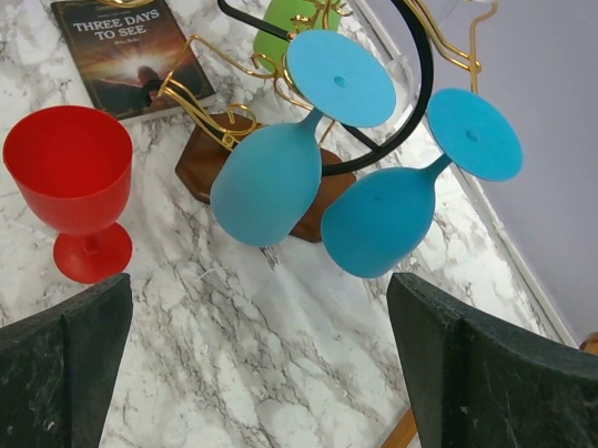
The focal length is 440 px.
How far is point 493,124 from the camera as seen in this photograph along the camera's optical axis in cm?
30.5

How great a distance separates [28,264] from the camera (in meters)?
0.410

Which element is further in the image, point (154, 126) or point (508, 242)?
point (508, 242)

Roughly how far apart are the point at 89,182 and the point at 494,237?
53.1 cm

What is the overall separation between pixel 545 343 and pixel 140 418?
38.2 centimetres

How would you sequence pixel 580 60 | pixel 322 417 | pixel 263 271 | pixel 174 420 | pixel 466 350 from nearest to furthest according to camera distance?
pixel 466 350 < pixel 174 420 < pixel 322 417 < pixel 263 271 < pixel 580 60

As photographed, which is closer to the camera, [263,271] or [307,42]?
[307,42]

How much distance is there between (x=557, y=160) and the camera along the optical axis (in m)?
0.568

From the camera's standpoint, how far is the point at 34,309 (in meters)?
0.395

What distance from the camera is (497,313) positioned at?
22.32 inches

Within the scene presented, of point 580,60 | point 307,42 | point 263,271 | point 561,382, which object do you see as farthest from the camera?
point 580,60

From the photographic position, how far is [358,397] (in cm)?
45.7

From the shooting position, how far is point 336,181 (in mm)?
566

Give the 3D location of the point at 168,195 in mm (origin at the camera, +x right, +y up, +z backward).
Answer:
(-150, 32, -493)

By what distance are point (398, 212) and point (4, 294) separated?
0.363m

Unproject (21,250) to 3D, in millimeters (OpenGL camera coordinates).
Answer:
(-273, -26, -415)

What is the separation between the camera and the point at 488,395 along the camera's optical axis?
8.3 centimetres

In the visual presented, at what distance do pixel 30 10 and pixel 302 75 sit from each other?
502 mm

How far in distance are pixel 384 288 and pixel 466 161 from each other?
278 millimetres

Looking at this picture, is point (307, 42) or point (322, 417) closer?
point (307, 42)

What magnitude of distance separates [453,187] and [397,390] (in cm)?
31.4

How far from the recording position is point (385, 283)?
533 mm

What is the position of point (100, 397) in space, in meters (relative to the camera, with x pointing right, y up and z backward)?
(-0.055, -0.048, -0.118)
